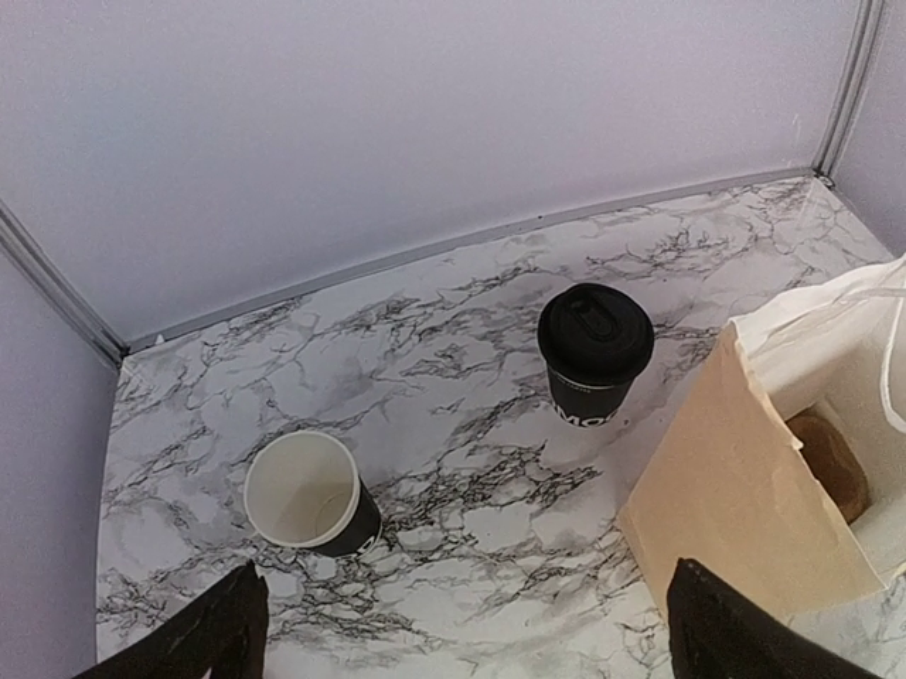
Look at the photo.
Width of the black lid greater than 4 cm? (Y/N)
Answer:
Y
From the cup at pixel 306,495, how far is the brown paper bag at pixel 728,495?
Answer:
It comes to 27.8 cm.
